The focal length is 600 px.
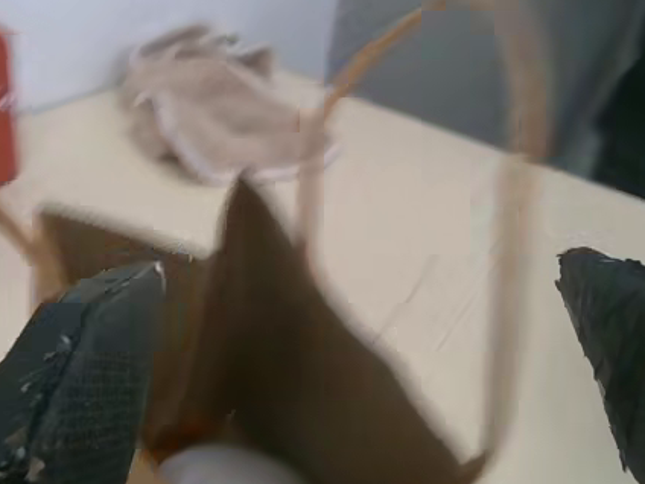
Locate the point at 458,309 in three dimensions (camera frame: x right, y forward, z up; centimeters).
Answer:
(9.7, 42.9, -4.8)

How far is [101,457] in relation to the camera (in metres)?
0.073

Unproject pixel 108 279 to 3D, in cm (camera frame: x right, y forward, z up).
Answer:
(-3.2, 8.9, -0.6)

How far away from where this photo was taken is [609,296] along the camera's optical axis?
0.087 m

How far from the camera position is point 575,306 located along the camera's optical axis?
9.9 cm

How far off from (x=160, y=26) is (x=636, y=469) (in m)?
0.708

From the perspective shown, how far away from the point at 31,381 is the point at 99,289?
0.020 metres

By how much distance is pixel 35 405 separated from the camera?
62 millimetres

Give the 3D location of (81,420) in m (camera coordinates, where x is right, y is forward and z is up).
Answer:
(-0.027, 0.068, -0.020)

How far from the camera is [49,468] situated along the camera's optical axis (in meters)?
0.062

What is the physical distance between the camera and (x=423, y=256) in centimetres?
48.2

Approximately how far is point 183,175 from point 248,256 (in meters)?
0.308

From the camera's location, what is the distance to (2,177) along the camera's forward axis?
47.7 cm

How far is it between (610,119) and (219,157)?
0.649 metres

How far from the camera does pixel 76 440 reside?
0.220ft

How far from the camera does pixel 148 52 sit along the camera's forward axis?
26.03 inches
